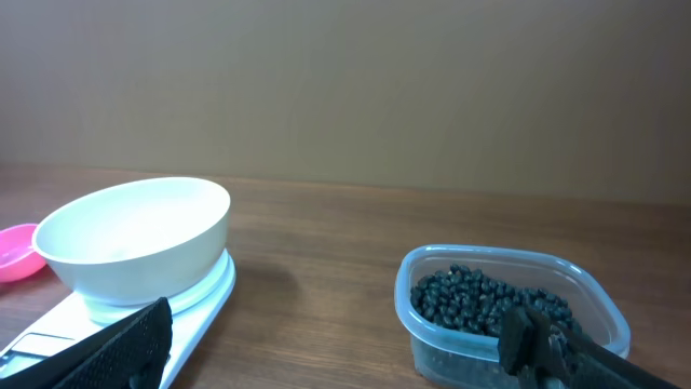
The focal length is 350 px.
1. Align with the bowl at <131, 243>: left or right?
Left.
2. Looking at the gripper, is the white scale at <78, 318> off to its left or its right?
Left.
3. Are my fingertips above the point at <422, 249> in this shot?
No.
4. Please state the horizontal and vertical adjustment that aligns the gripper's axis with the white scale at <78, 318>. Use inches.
Left: 9.5 in and down: 6.5 in.
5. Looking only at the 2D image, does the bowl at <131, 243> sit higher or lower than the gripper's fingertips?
Higher.
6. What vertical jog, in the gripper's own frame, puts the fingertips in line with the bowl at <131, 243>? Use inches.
Down: 5.5 in.
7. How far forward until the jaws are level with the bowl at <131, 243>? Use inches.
10.1 in.
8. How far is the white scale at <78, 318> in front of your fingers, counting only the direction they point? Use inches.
6.6 in.
